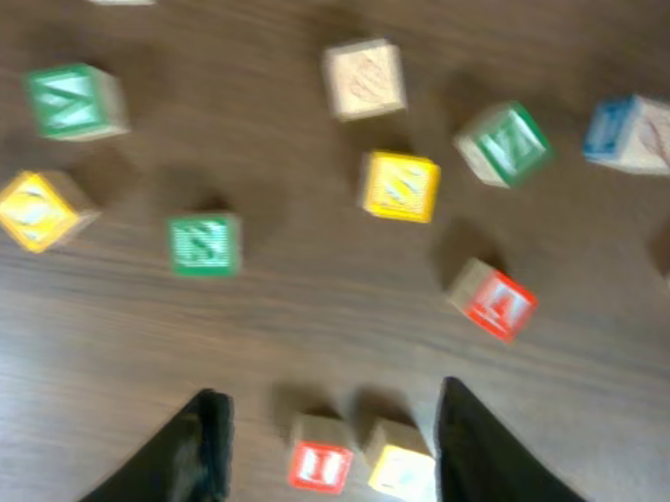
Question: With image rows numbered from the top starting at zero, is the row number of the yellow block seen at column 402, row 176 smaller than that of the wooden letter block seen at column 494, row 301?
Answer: Yes

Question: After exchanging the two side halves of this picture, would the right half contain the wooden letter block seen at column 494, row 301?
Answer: No

